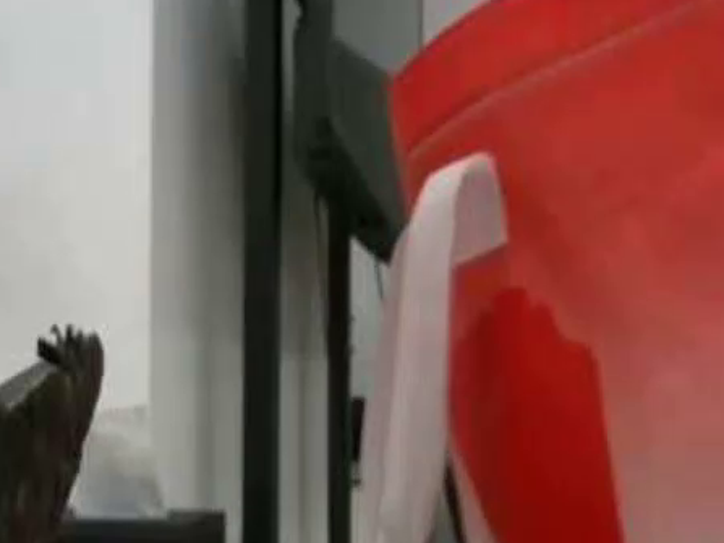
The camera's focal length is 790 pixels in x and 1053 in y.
The distance between the lens and pixel (182, 333) is 986 mm.
Seen from the camera, pixel (710, 256) lies at a depth of 204 mm.
The camera sees pixel (106, 112) at a depth of 940 mm.
In camera coordinates, pixel (433, 427) has a depth of 252 mm.
Of pixel (237, 195) and pixel (175, 138), the one sitting further away is pixel (237, 195).
The camera is separated from pixel (23, 522) by 95 mm.
In the real scene, pixel (23, 522) and pixel (175, 138) are separated by 923 mm, point to point.
